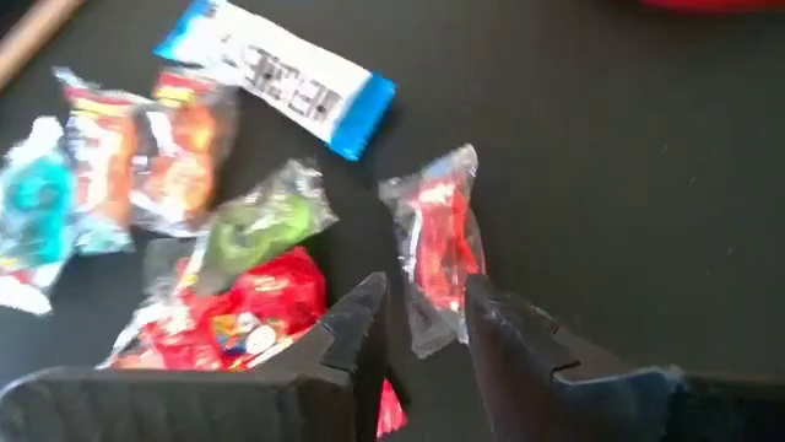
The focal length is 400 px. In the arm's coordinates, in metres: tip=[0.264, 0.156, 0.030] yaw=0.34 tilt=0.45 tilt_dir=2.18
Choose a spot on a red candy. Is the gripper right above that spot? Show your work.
Red candy: pixel (429, 324)
Going straight down, the gripper lands at: (434, 287)
Gap right in the image ≈ -0.003 m
Gap up in the image ≈ -0.016 m
Image right, in the arm's axes = (cos(yaw), sin(yaw)) = (cos(0.34), sin(0.34)) = (0.943, 0.333)
Image up, in the arm's axes = (-sin(yaw), cos(yaw)) = (-0.333, 0.943)
Move = gap right × image right + gap up × image up = -0.003 × (0.943, 0.333) + (-0.016) × (-0.333, 0.943) = (0.002, -0.016) m
Target = tip + move = (0.264, 0.156) + (0.002, -0.016) = (0.266, 0.140) m
Length of the move = √(0.002² + (-0.016)²) = 0.016 m
Lined up (within 0.02 m)? 0.016 < 0.02, so yes
